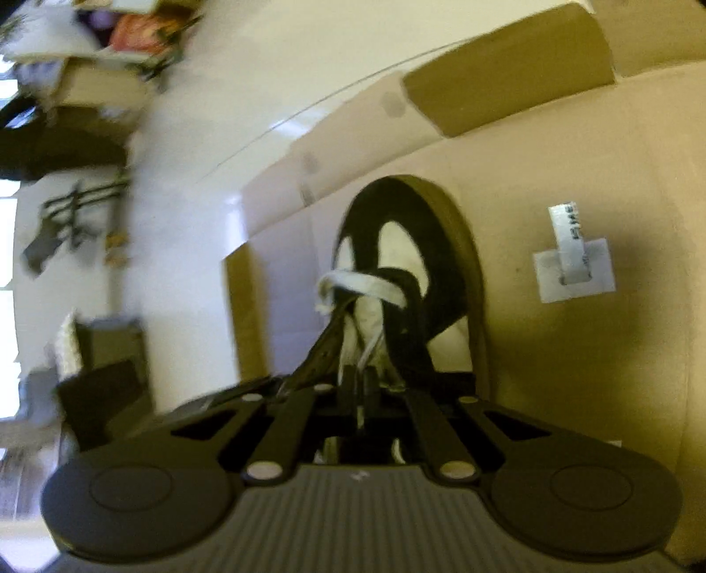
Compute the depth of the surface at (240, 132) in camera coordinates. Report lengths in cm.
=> Approx. 44.5 cm
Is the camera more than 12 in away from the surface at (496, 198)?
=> No
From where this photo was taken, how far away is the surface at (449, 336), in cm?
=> Approx. 17.0 cm
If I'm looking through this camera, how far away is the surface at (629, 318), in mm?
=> Approx. 135 mm
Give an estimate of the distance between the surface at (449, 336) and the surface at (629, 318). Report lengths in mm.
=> Approx. 105 mm
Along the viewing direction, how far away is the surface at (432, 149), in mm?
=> Approx. 214 mm
